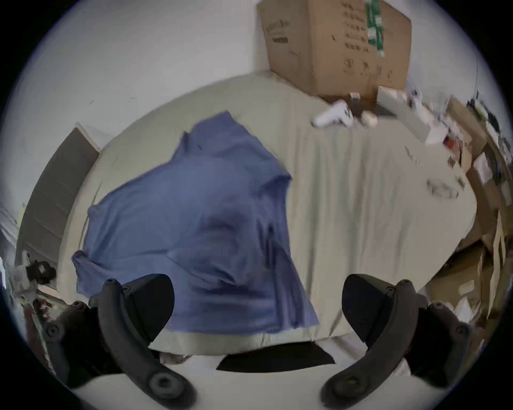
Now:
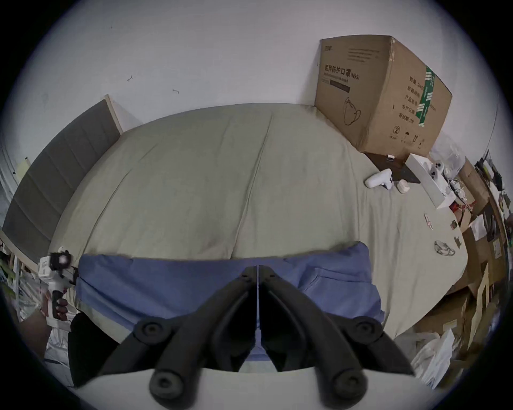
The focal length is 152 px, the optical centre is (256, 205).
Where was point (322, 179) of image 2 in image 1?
[255, 131]
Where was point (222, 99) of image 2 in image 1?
[178, 90]
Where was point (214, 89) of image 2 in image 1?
[167, 84]
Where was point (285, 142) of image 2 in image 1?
[225, 109]
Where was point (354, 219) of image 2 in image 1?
[290, 161]
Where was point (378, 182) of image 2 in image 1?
[330, 118]
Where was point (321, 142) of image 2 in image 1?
[265, 97]
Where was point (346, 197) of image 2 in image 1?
[282, 141]
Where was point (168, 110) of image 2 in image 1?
[134, 116]
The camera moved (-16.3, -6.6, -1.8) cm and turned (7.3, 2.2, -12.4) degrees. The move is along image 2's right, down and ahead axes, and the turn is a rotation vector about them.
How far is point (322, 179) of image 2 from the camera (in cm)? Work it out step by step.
Same point in image 1: (255, 131)
Lens distortion: too large to triangulate
Depth: about 38.8 cm
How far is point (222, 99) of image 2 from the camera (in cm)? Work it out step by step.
Same point in image 1: (178, 90)
Lens distortion: too large to triangulate
Depth: about 83.0 cm
